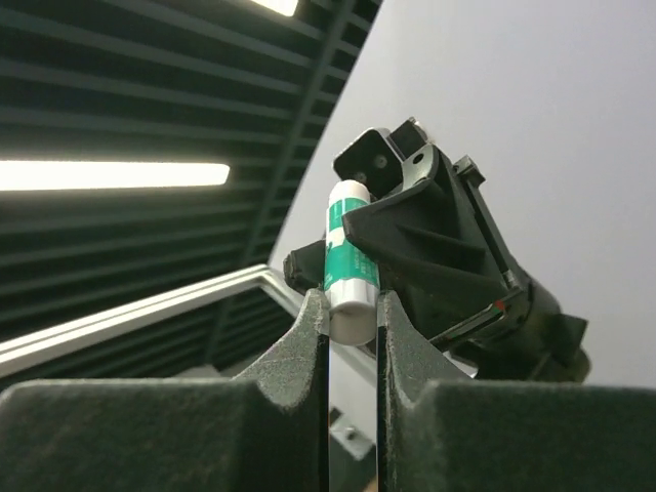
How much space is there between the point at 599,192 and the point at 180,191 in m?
2.523

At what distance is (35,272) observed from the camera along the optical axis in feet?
8.639

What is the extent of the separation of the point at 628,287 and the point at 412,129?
1.671ft

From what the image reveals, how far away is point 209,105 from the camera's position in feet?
8.244

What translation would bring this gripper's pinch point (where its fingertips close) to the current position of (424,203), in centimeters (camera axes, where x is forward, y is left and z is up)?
(6.2, -3.7, 4.8)

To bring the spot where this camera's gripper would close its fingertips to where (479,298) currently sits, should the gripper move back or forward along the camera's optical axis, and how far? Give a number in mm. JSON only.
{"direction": "forward", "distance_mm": 34}

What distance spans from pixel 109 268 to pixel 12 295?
518mm

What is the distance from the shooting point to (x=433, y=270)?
166mm

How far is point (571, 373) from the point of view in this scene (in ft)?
0.977

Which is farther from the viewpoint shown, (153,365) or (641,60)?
(153,365)

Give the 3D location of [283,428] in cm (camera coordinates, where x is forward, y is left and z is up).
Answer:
(6.4, 0.6, -2.6)

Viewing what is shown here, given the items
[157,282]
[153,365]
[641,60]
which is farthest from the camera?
[153,365]

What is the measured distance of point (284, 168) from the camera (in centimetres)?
310.3

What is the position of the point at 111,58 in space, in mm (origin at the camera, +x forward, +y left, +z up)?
(2111, 989, 857)

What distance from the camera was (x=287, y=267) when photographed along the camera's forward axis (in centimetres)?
16.7

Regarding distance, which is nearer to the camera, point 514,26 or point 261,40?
point 514,26

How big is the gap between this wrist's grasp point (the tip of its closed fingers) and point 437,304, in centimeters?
6.2

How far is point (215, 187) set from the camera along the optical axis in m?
2.902

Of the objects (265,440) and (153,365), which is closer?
(265,440)

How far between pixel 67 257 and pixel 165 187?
70.6cm

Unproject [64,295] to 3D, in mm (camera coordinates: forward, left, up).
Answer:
(2830, 1615, -306)

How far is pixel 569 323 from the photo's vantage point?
29.9 cm

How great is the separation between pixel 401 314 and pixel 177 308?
2.578 ft

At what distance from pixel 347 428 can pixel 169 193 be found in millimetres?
1975

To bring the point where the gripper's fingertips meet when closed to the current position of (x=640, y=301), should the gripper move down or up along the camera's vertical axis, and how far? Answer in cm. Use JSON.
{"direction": "down", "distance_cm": 5.1}

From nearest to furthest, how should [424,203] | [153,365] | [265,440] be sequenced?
[265,440]
[424,203]
[153,365]

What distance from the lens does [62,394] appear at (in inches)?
1.41
